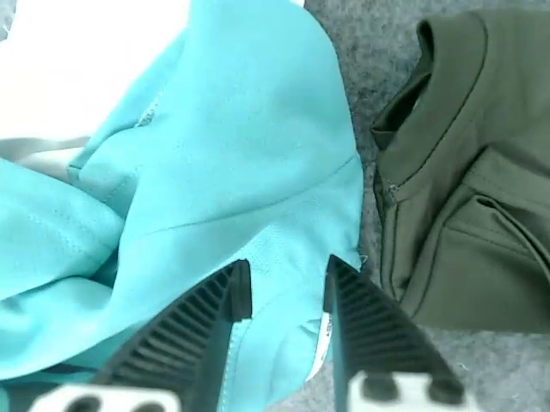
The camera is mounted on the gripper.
The distance from the camera to the spot at (321, 166) is 5.3 inches.
The real-world distance between the teal shirt at (241, 154) and the spot at (321, 166) is approximately 1.1 inches.
The teal shirt at (241, 154) is at a depth of 4.9 inches.
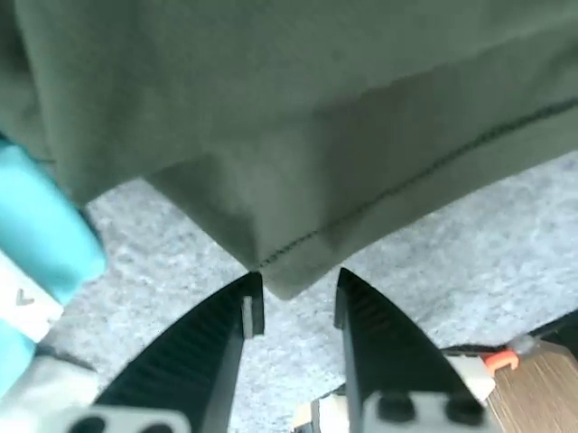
The distance from the camera to the olive shirt at (289, 271) is 5.5 inches.
The real-world distance between the olive shirt at (289, 271) and the spot at (175, 188) is approximately 2.0 inches.
The spot at (340, 225) is at a depth of 5.3 inches.
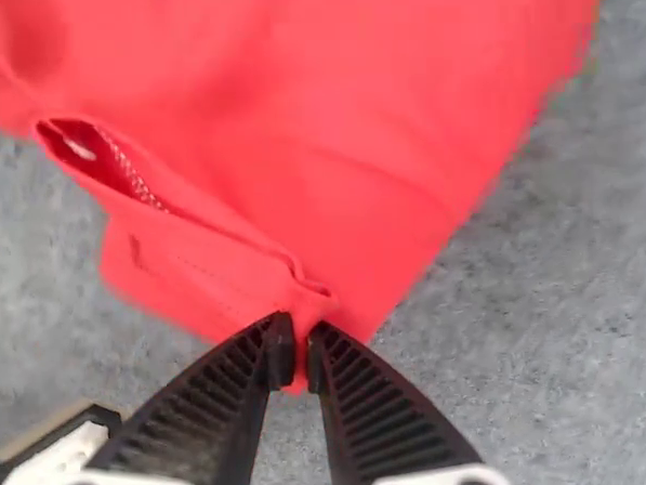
The distance from the camera to the spot at (221, 358) is 4.4 inches.
The real-world distance between the spot at (52, 246) and the spot at (182, 440) is approximately 6.3 inches.
The spot at (52, 246) is at a depth of 8.4 inches.
